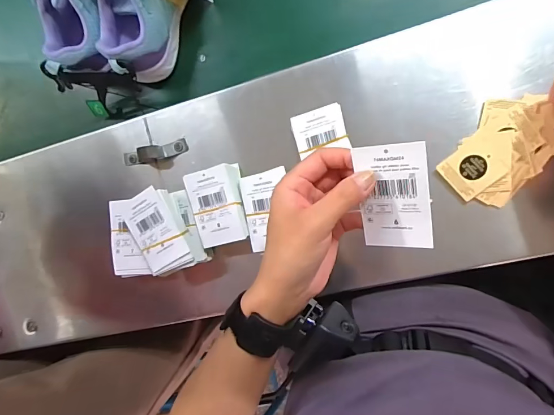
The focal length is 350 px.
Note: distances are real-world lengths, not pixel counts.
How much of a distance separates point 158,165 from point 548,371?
1.476 ft

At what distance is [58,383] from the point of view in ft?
1.414

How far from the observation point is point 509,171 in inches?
12.47

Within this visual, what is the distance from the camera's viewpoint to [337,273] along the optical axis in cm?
44.9

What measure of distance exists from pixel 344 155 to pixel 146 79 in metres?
0.263

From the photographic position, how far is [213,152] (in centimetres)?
39.4

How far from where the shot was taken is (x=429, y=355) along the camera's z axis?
299 mm

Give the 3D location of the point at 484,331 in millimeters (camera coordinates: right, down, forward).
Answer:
(204, 122, 339)

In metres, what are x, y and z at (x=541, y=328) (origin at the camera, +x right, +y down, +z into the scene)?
(0.279, 0.128, 0.362)

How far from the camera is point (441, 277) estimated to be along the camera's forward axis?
370 mm

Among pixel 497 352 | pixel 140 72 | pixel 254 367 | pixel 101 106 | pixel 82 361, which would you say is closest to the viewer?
pixel 254 367

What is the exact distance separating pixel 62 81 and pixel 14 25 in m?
0.154

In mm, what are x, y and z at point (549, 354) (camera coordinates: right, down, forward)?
(272, 147, 341)

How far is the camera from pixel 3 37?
0.457m

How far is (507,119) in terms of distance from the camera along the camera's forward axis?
0.315 meters

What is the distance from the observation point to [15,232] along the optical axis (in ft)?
1.571

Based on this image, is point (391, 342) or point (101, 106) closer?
point (391, 342)

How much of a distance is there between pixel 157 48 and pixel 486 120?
13.26 inches

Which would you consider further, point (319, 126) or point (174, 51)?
point (174, 51)

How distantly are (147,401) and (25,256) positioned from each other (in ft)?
0.879

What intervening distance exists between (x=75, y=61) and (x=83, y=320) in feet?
1.827

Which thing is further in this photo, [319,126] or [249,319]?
[319,126]

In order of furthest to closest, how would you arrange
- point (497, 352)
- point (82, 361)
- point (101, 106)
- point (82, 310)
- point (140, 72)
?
point (82, 310)
point (82, 361)
point (101, 106)
point (140, 72)
point (497, 352)
